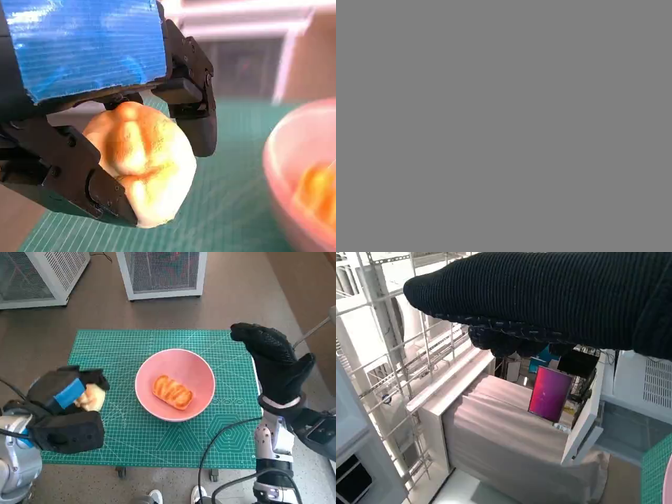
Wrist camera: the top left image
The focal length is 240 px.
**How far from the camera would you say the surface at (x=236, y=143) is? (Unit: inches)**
The surface at (x=236, y=143) has a depth from the camera of 14.5 inches.

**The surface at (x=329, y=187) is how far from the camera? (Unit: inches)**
The surface at (x=329, y=187) sits 8.7 inches from the camera.

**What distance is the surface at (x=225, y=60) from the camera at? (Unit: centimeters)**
Relative to the camera, the surface at (x=225, y=60) sits at a depth of 131.9 centimeters.

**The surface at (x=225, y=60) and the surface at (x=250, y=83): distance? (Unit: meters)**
Measured point to point, the surface at (x=225, y=60) and the surface at (x=250, y=83) are 0.201 meters apart.

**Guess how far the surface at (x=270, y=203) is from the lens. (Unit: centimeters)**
The surface at (x=270, y=203) sits 27.9 centimeters from the camera.

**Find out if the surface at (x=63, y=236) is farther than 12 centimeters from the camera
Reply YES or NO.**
YES

